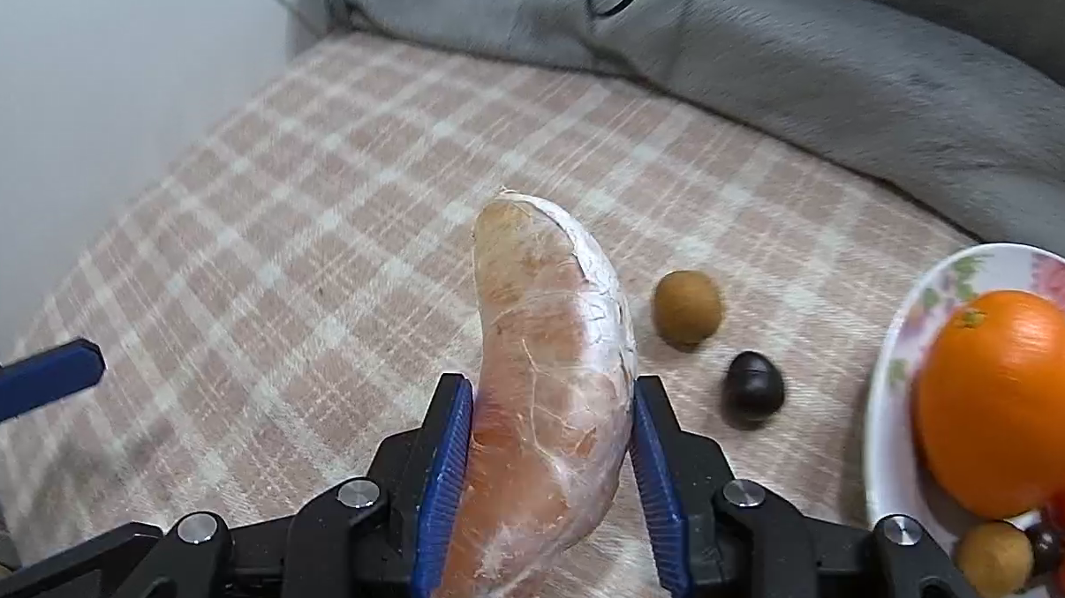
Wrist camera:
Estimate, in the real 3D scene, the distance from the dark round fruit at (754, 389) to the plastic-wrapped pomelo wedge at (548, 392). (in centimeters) 9.1 cm
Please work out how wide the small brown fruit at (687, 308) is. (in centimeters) 2.8 cm
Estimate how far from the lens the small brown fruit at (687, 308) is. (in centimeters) 18.4 cm
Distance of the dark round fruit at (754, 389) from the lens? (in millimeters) 164 mm
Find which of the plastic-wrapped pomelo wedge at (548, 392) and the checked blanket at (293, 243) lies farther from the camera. The checked blanket
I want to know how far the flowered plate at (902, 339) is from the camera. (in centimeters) 15.0 cm
